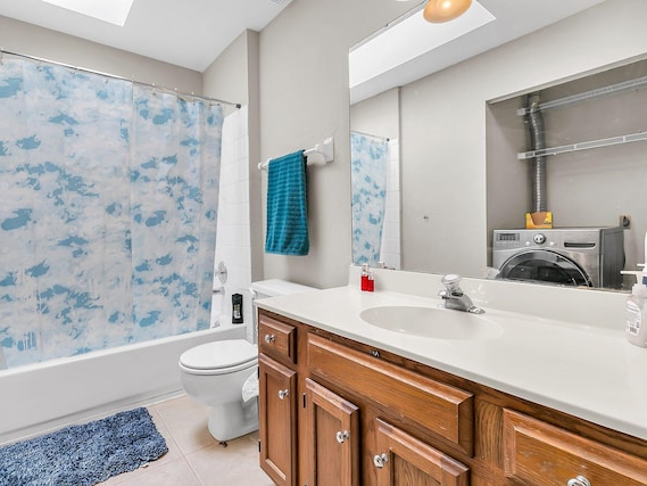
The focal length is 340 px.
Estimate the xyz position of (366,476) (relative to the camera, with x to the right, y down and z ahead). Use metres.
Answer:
(0.12, 0.65, 0.96)

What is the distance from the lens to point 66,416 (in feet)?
6.11

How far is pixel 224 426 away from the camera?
178 centimetres

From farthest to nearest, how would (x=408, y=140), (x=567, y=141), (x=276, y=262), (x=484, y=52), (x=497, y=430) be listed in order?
(x=276, y=262) → (x=408, y=140) → (x=484, y=52) → (x=567, y=141) → (x=497, y=430)

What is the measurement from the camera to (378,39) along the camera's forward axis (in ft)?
5.25

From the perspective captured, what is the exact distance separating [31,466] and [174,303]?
104 centimetres

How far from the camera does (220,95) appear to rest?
2783 mm

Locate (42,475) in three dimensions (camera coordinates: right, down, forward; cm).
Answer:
(-126, 104, 149)

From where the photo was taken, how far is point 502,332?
957mm

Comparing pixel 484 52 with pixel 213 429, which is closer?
pixel 484 52

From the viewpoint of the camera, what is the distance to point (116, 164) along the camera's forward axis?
2.03 metres

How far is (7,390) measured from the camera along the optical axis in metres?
1.69

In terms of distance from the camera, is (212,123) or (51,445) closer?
(51,445)

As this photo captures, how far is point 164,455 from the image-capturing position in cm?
165

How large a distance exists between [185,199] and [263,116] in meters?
0.80

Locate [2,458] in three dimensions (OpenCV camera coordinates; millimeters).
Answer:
(-1540, 1031, 1594)

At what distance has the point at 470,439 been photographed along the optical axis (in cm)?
72

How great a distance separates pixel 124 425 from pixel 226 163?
1.88m

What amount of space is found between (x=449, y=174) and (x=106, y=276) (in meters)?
1.98

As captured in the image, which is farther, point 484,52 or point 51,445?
point 51,445

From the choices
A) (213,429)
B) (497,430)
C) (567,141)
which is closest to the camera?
(497,430)

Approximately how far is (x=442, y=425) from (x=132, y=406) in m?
2.04

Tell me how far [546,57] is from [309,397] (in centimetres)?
132
